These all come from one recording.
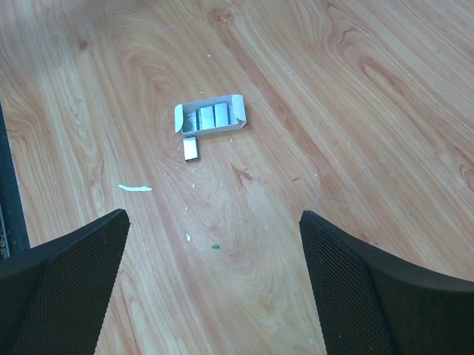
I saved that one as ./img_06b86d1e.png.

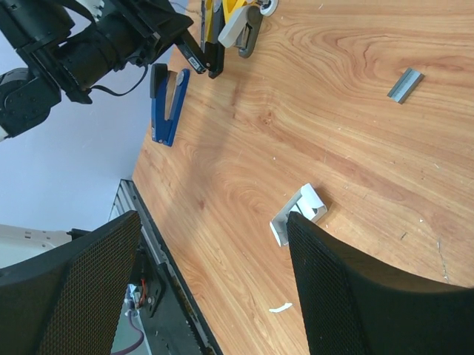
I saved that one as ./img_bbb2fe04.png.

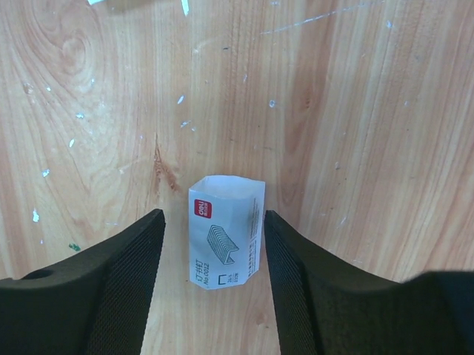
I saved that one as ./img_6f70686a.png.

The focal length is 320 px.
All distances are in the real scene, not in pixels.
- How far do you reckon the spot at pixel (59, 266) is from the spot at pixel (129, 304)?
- Roughly 2.5 centimeters in a straight line.
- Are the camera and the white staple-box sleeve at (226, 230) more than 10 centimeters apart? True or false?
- true
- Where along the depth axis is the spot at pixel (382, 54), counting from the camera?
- Roughly 13.7 centimeters.
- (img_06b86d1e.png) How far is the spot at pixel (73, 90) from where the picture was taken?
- Around 34.9 centimeters.
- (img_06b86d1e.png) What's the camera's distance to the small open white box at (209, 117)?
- The depth is 30.1 centimeters.
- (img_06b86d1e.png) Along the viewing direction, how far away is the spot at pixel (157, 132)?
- About 31.2 centimeters from the camera.
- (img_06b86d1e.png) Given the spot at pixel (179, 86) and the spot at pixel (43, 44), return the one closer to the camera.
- The spot at pixel (179, 86) is nearer the lens.
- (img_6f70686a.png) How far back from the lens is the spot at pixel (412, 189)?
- About 16.6 centimeters from the camera.
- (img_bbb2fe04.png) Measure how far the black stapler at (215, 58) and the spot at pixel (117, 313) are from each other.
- Straight line: 44.3 centimeters.
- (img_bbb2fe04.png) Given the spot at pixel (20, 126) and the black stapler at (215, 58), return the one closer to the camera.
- The spot at pixel (20, 126), I think.
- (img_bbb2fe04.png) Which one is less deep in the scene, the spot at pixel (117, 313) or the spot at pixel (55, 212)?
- The spot at pixel (117, 313) is closer to the camera.
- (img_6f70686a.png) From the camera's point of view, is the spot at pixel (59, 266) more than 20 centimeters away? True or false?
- false
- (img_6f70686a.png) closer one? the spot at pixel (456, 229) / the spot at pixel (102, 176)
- The spot at pixel (102, 176).
